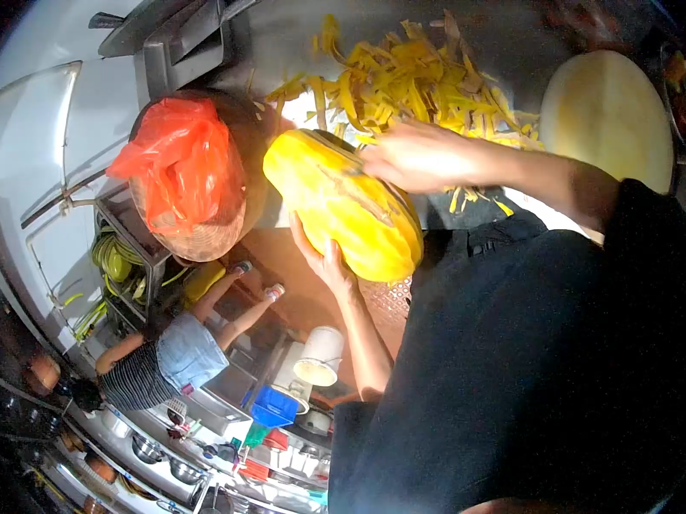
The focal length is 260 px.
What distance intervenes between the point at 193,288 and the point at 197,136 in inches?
68.83

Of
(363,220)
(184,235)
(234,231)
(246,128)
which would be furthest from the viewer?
(184,235)

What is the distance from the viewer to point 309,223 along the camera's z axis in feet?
1.303

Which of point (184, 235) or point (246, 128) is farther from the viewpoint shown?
point (184, 235)

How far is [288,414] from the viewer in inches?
64.46

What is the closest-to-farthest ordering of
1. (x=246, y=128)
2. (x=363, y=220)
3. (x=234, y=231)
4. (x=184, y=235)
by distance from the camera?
(x=363, y=220), (x=246, y=128), (x=234, y=231), (x=184, y=235)

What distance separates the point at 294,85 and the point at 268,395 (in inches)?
74.06

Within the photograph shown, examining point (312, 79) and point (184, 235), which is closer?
point (312, 79)

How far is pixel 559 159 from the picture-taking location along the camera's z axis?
0.647 feet

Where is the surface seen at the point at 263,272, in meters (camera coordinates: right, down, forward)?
(-0.588, 0.116, 1.899)

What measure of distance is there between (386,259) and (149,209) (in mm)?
492

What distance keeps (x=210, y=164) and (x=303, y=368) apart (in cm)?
188.9

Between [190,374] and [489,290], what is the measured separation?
1.322 m

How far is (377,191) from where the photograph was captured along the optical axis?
0.375 m

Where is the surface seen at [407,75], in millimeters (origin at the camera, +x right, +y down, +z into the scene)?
(110, -312, 366)

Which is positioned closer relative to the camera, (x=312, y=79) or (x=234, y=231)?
(x=312, y=79)

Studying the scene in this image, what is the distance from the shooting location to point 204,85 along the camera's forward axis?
1.357 feet

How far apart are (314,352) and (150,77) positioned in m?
1.808

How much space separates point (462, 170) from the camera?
22.7 cm

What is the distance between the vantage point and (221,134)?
34.8 centimetres

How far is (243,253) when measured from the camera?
75.36 inches

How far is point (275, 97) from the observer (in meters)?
0.439

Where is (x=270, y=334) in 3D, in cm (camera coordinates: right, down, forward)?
(-58.5, 62.8, 201.2)
